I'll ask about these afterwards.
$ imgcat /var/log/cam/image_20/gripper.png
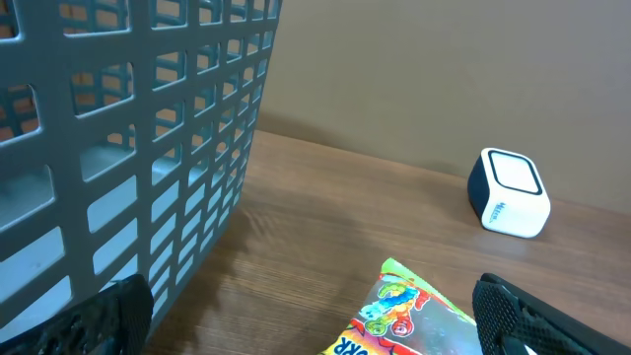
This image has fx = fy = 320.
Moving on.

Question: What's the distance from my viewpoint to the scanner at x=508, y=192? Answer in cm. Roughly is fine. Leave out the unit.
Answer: 45

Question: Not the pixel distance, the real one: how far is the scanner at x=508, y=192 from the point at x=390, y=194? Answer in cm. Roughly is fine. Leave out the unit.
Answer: 16

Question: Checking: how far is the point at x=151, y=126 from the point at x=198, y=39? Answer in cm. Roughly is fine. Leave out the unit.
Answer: 5

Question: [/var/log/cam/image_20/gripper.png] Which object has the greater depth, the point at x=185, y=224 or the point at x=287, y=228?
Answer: point at x=287, y=228

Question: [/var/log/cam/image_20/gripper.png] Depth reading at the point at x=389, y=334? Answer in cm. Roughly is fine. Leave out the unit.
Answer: 24

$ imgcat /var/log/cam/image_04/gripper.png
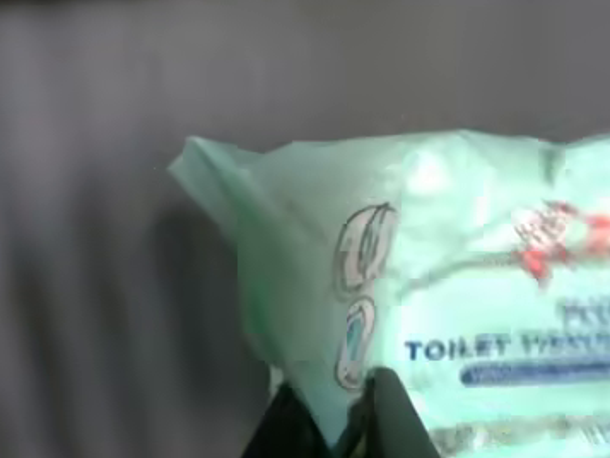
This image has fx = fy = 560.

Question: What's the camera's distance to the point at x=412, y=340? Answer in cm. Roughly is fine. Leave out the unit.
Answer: 11

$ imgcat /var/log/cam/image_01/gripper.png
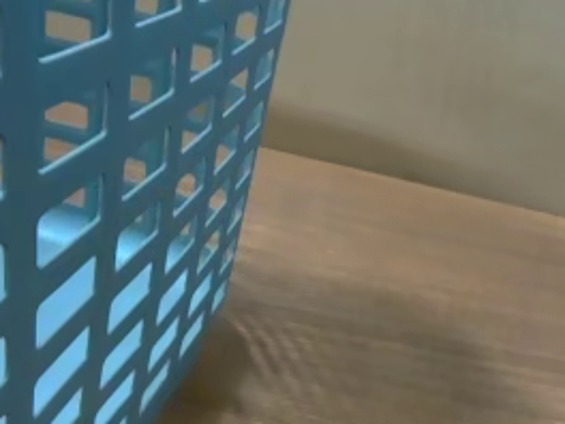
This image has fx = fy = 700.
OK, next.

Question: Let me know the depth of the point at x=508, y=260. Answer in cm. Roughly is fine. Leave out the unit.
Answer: 51

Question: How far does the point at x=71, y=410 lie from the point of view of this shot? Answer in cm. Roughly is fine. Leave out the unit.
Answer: 20

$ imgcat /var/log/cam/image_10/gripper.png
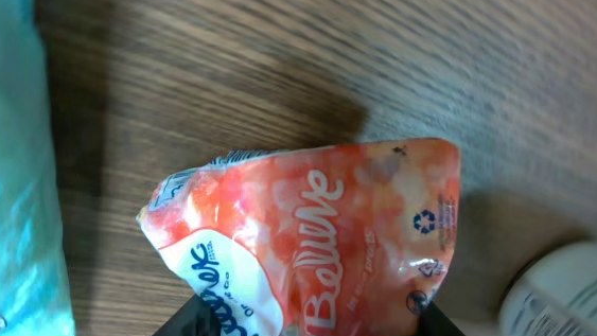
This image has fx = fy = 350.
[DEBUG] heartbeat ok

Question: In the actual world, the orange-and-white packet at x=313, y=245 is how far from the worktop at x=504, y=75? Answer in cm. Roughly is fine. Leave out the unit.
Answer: 9

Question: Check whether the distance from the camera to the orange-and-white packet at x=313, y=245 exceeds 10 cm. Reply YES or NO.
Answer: NO

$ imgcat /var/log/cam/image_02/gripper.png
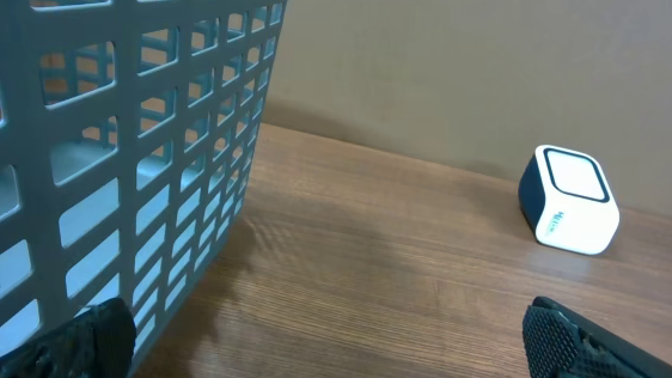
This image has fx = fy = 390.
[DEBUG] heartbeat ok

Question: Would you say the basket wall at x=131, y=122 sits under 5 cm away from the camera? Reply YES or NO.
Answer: NO

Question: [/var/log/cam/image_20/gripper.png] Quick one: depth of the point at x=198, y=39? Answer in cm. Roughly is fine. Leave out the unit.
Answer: 15

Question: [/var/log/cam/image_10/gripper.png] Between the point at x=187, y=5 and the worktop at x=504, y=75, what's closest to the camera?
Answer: point at x=187, y=5

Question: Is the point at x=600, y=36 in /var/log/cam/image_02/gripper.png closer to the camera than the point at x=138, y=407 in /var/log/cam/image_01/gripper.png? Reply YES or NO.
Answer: NO

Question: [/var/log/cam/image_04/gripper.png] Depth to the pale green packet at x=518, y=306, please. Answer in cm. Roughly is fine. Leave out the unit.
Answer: 12

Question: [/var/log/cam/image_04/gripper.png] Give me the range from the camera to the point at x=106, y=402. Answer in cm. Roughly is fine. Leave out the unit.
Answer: 11

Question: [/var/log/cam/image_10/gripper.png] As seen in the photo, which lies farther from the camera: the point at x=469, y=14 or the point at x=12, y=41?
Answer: point at x=469, y=14

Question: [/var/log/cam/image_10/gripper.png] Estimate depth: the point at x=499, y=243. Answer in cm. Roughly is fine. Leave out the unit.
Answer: 14

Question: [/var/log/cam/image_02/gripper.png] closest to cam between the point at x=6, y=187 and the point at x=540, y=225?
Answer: point at x=6, y=187

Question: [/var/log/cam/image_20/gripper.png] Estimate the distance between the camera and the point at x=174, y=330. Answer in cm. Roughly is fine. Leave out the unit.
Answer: 26

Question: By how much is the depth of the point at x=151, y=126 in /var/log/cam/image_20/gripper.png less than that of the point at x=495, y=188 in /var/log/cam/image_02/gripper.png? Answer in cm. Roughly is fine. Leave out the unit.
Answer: 46

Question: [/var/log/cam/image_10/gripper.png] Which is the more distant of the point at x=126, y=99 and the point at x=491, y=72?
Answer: point at x=491, y=72

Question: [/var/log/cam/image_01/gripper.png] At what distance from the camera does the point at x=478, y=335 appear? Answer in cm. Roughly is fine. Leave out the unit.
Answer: 42

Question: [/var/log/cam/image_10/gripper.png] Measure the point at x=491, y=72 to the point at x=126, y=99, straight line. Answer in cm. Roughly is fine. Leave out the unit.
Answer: 11

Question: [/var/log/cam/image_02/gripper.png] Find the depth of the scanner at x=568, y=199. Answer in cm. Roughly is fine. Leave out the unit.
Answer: 45

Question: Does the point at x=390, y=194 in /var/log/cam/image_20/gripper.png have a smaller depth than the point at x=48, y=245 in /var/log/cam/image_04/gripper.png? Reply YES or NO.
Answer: NO

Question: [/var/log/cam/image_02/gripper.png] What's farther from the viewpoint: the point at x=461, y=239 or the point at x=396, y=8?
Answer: point at x=396, y=8

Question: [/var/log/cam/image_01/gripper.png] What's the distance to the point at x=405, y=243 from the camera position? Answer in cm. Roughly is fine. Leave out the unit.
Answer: 52

